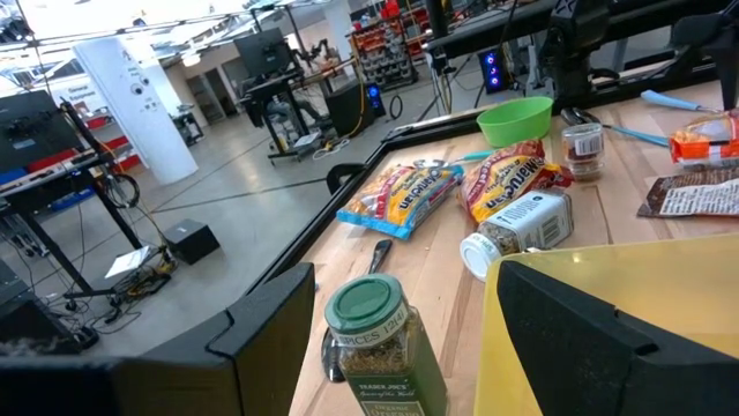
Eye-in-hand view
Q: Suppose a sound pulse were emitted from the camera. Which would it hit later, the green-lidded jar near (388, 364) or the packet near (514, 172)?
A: the packet
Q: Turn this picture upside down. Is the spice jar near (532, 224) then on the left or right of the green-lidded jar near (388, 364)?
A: left
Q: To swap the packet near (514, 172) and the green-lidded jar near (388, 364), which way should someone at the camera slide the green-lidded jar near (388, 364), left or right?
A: right
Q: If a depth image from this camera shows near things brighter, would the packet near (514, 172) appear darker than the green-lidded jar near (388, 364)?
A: yes
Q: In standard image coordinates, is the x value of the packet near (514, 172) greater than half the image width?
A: yes
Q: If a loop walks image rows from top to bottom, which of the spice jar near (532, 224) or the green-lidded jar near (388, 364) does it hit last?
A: the green-lidded jar
